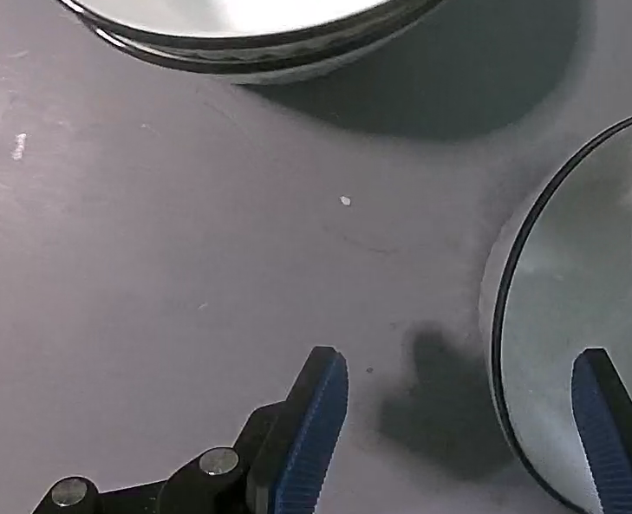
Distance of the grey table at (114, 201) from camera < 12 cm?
No.
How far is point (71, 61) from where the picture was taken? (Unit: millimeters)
About 158 mm from the camera.
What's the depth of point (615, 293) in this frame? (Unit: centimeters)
The camera is 15.4 cm from point (615, 293).
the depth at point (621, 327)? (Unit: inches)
Looks like 6.1 in.
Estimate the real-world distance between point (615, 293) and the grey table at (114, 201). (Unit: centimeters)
Close to 16.6 cm.
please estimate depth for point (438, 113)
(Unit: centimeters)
Around 15.7 cm.
